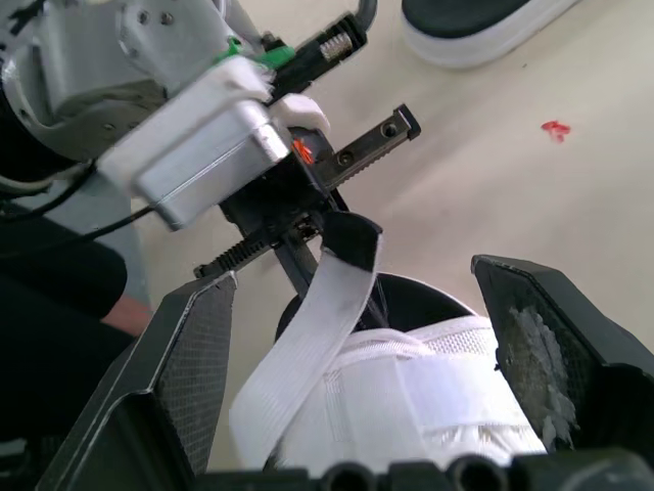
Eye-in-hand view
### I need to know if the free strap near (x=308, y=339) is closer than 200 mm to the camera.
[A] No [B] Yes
[B] Yes

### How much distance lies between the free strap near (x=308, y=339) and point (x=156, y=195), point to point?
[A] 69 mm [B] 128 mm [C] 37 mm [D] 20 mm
[A] 69 mm

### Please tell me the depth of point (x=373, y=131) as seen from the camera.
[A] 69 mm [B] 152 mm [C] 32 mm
[B] 152 mm

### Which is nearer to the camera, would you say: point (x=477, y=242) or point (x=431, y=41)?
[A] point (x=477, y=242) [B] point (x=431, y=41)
[A] point (x=477, y=242)

